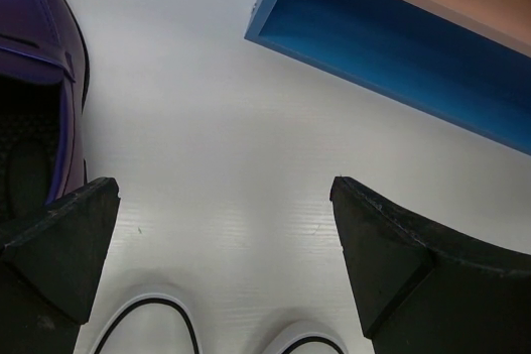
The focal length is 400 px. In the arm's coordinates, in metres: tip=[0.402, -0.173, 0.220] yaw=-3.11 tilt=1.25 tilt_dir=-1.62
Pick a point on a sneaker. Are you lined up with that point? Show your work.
Sneaker: at (148, 340)
Going straight down, the gripper lands at: (174, 240)
Error right in the picture: about -0.018 m
Error up in the picture: about -0.072 m
Picture right, in the arm's axes = (cos(yaw), sin(yaw)) = (cos(-3.11), sin(-3.11)) = (-1.000, -0.032)
Picture up, in the arm's axes = (-sin(yaw), cos(yaw)) = (0.032, -1.000)
Move = error right * picture right + error up * picture up = -0.018 * (-1.000, -0.032) + (-0.072) * (0.032, -1.000) = (0.016, 0.073) m
New position = tip + move = (0.402, -0.173) + (0.016, 0.073) = (0.418, -0.100) m
Distance to move = sqrt(0.016^2 + 0.073^2) = 0.075 m
Lined up (within 0.02 m)? 0.075 >= 0.02, so no
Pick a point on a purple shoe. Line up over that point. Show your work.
Purple shoe: at (7, 75)
Going straight down, the gripper lands at: (174, 240)
Error right in the picture: about -0.122 m
Error up in the picture: about 0.094 m
Picture right, in the arm's axes = (cos(yaw), sin(yaw)) = (cos(-3.11), sin(-3.11)) = (-1.000, -0.032)
Picture up, in the arm's axes = (-sin(yaw), cos(yaw)) = (0.032, -1.000)
Move = error right * picture right + error up * picture up = -0.122 * (-1.000, -0.032) + 0.094 * (0.032, -1.000) = (0.125, -0.090) m
New position = tip + move = (0.402, -0.173) + (0.125, -0.090) = (0.527, -0.263) m
Distance to move = sqrt(0.125^2 + (-0.090)^2) = 0.154 m
Lined up before moving (within 0.02 m)? 0.154 >= 0.02, so no
